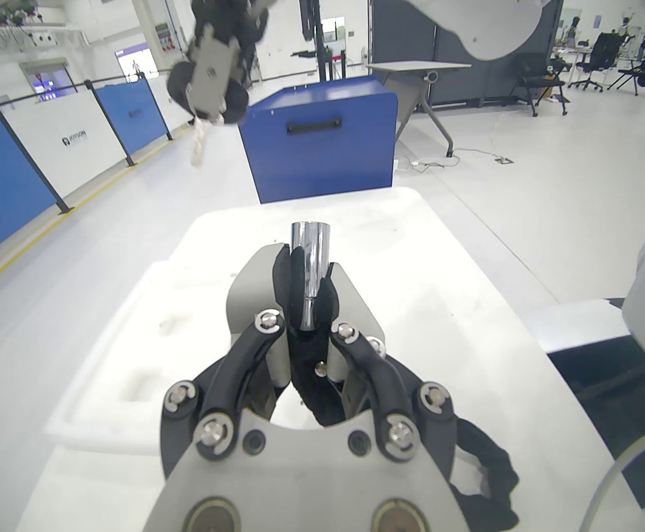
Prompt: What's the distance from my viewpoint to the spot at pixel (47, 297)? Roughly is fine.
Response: 142 cm

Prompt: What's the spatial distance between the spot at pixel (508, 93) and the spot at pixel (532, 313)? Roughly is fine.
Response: 447 cm

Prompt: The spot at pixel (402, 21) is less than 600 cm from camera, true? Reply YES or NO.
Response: YES

